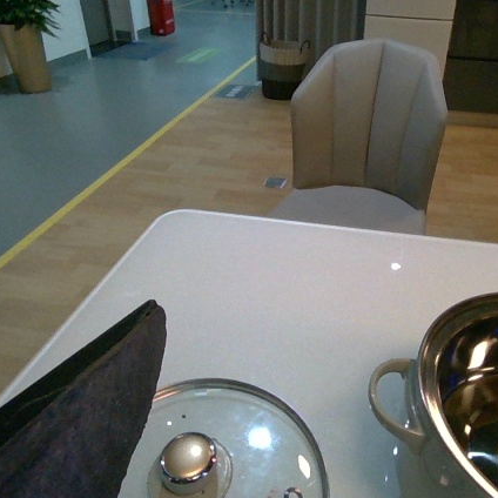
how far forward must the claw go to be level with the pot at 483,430 19.3 cm.
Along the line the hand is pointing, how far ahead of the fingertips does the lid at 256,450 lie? 20.1 cm.
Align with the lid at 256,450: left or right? Left.
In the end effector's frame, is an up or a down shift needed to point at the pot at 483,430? Down.
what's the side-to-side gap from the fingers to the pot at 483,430 Right: 14.5 cm.
